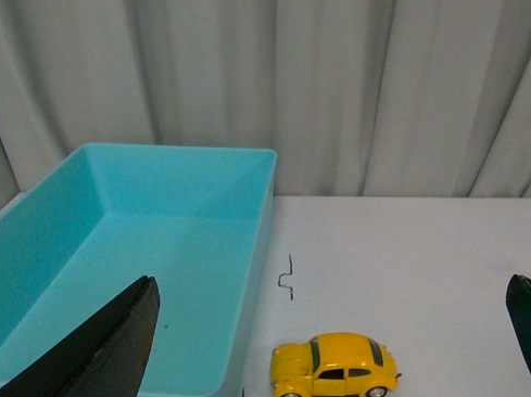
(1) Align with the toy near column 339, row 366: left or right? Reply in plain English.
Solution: The lateral correction needed for the toy near column 339, row 366 is to the right.
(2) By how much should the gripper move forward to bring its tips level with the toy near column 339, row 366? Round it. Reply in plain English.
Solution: Measured along the approach axis, the fingertips are short of the toy near column 339, row 366 by 0.14 meters.
